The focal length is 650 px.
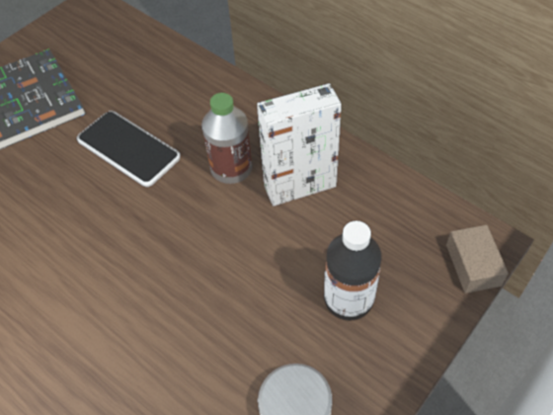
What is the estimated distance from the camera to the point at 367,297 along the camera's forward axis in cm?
80.1

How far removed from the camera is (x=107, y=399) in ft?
2.623

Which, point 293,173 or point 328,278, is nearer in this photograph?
point 328,278

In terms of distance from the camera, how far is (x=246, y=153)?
94.0 cm

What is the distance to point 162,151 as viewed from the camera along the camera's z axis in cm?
100.3

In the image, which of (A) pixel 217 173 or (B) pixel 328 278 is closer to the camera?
(B) pixel 328 278

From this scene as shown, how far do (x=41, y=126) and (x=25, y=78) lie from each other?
110 mm

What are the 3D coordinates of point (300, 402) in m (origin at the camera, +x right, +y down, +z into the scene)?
(0.028, 0.224, 0.751)

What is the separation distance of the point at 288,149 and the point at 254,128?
0.624ft

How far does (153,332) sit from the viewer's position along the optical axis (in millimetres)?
846

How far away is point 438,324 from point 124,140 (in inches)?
21.32

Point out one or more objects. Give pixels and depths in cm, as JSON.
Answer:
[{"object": "can", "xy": [295, 403], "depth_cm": 75.1}, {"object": "bottle", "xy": [227, 140], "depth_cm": 89.5}, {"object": "phone", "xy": [128, 148], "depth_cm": 100.9}, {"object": "box", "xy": [476, 259], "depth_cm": 84.4}]

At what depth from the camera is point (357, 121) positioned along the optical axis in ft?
5.247

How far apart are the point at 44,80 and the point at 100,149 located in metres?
0.180

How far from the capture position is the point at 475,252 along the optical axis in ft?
2.790

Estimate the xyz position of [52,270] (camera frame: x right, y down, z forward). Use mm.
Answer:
(-301, 85, 904)

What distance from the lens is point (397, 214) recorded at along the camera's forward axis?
0.932 meters
